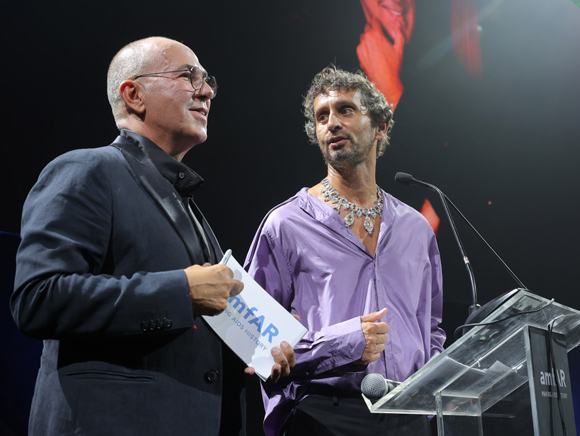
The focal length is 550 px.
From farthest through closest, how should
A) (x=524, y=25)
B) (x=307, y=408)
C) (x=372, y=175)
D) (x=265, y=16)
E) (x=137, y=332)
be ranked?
(x=524, y=25)
(x=265, y=16)
(x=372, y=175)
(x=307, y=408)
(x=137, y=332)

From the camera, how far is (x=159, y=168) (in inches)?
59.6

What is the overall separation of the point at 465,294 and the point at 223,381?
105 inches

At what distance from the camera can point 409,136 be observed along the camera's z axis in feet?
12.0

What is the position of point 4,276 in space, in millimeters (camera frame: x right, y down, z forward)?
(-1342, 273, 2564)

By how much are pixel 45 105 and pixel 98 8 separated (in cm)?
58

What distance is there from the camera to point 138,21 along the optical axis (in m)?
2.88

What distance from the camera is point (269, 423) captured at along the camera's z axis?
1892 millimetres

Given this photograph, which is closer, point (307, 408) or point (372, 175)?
point (307, 408)

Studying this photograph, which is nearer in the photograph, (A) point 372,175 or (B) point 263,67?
(A) point 372,175

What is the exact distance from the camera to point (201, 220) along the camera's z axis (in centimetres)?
164

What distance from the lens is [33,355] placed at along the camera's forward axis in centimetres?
263

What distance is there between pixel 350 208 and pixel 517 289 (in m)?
0.93

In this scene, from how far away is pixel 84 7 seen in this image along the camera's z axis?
2742mm

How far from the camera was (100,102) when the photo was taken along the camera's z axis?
279 cm

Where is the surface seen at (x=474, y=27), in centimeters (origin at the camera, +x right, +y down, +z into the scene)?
(128, -132, 387)

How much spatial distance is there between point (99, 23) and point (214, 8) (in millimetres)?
672

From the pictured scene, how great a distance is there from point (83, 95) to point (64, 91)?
0.09m

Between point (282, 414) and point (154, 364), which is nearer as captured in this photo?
point (154, 364)

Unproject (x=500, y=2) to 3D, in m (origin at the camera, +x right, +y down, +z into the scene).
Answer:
(1.47, -1.51, 3.92)

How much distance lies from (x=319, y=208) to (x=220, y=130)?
124 centimetres

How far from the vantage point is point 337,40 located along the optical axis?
351cm

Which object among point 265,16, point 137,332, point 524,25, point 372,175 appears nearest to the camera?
point 137,332
